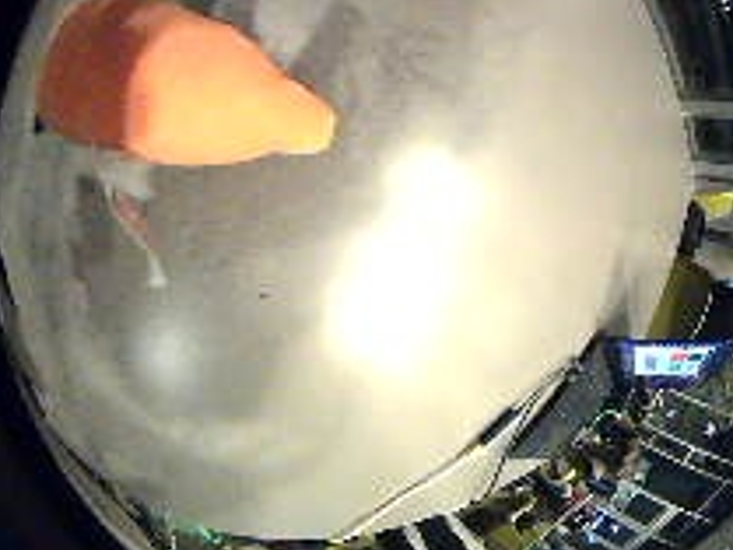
depth of the point at (320, 352) ... 17.2 centimeters
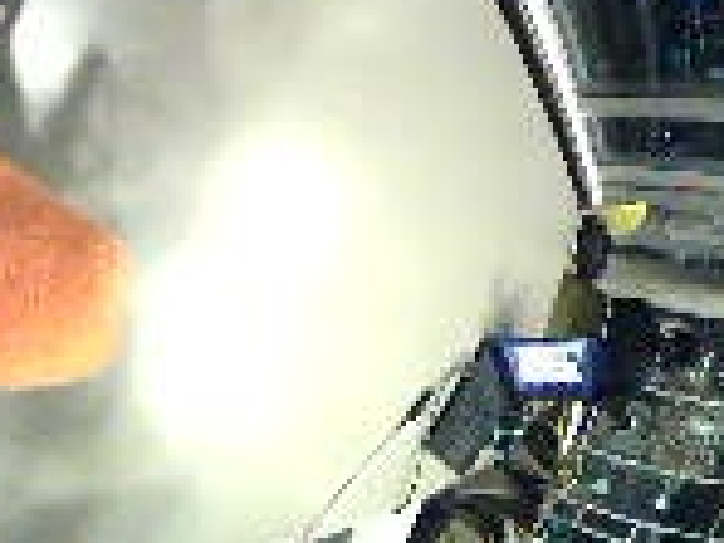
depth of the point at (339, 447) ... 50.0 centimeters
